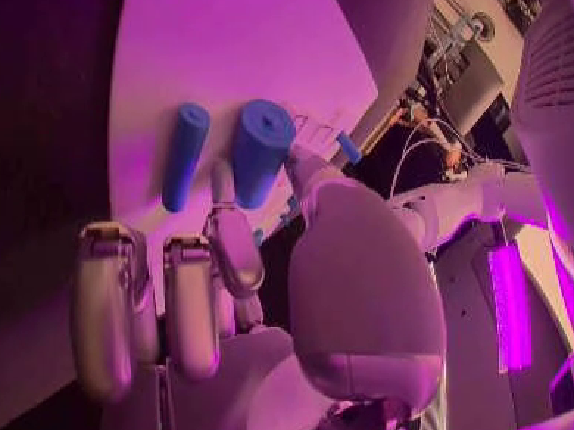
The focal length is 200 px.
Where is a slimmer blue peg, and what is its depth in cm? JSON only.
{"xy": [183, 153], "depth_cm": 8.2}
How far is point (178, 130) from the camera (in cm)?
7.7
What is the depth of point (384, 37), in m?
0.16
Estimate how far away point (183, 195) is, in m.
0.10
